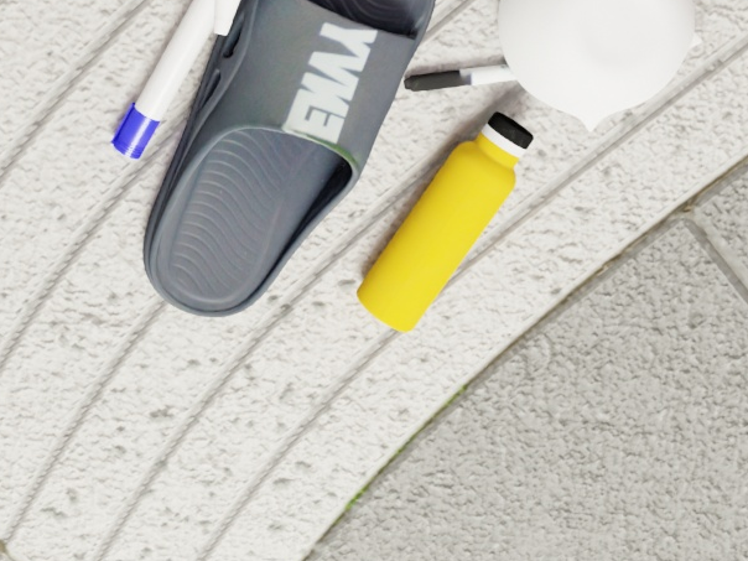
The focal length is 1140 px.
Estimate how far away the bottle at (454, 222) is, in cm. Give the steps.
Endpoints: (516, 122), (377, 320)
Actual size ≈ 14.8 cm
Size in pixels = sqrt((516 - 377)^2 + (320 - 122)^2) = 242 px
Depth = focal length * actual size / size in pixels = 1140 * 14.8 / 242 = 69.7 cm
